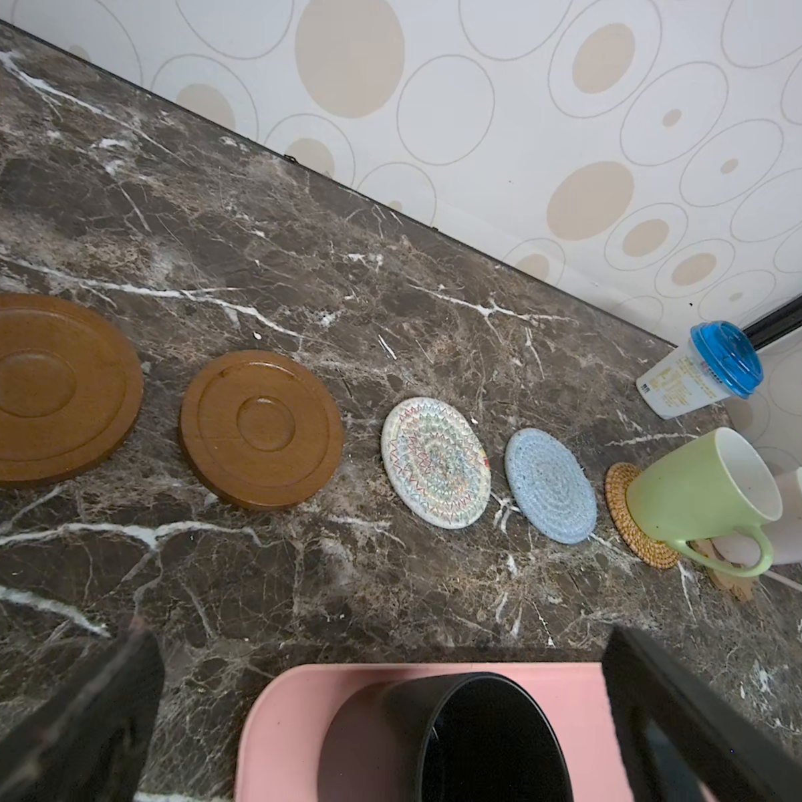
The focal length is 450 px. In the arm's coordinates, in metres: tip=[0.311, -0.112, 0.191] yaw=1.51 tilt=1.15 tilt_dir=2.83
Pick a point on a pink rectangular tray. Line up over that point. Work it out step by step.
Pink rectangular tray: at (297, 694)
Going straight down, the gripper lands at: (209, 705)
Gap right in the image ≈ 0.044 m
Gap up in the image ≈ 0.006 m
Image right, in the arm's axes = (cos(yaw), sin(yaw)) = (cos(1.51), sin(1.51)) = (0.061, 0.998)
Image up, in the arm's axes = (-sin(yaw), cos(yaw)) = (-0.998, 0.061)
Move = gap right · image right + gap up · image up = 0.044 · (0.061, 0.998) + 0.006 · (-0.998, 0.061) = (-0.003, 0.044) m
Target = tip + move = (0.311, -0.112) + (-0.003, 0.044) = (0.308, -0.068) m
Distance to move = √((-0.003)² + 0.044²) = 0.044 m
Lined up already (within 0.02 m)? 0.044 ≥ 0.02, so no
